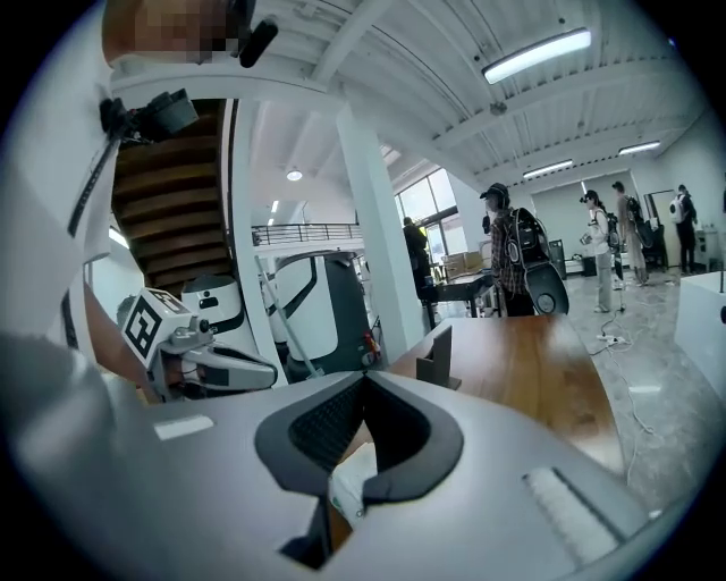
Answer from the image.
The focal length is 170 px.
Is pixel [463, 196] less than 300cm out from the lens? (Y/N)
N

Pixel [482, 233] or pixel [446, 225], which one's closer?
Pixel [482, 233]

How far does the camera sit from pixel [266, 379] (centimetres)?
17cm

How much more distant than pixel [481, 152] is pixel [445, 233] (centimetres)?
379cm

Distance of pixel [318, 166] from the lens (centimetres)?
492cm

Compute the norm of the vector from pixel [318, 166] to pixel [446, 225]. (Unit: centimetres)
506cm

